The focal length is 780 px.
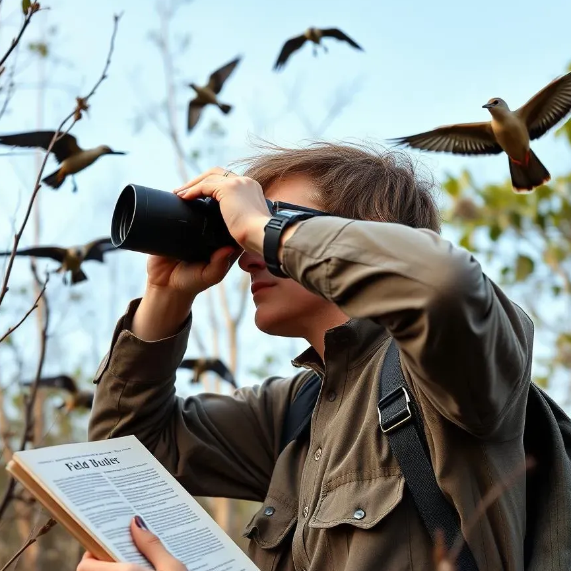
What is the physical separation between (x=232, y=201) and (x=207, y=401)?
0.81 meters

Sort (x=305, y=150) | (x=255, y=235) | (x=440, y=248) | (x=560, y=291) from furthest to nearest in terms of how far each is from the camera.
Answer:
(x=560, y=291) > (x=305, y=150) > (x=255, y=235) > (x=440, y=248)

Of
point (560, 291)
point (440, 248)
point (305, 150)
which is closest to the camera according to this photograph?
point (440, 248)

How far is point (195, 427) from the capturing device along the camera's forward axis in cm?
203

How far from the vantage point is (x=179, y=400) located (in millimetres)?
2070

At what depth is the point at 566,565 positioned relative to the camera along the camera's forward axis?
1.29 meters

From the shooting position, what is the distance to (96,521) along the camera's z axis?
1.12 m

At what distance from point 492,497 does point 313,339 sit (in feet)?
2.70

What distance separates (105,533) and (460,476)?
1.91 feet

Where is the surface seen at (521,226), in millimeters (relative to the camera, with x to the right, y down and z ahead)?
(1992, -502, 6580)

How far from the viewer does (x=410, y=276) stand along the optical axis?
1157 mm

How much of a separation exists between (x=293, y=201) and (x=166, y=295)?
38cm

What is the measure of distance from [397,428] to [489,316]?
11.7 inches

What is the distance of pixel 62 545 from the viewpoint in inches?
282

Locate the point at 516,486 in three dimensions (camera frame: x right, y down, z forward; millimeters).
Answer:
(400, 349, 1340)

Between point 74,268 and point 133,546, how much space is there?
54.9 inches

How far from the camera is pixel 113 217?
1698 millimetres

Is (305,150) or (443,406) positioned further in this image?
(305,150)

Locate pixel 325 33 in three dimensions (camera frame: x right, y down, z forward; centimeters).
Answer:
(17, -106, 329)

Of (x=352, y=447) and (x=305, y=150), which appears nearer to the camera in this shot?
(x=352, y=447)

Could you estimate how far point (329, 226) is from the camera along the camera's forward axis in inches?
50.3

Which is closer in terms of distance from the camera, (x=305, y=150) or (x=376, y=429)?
(x=376, y=429)

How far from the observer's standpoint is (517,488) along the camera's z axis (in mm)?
1341
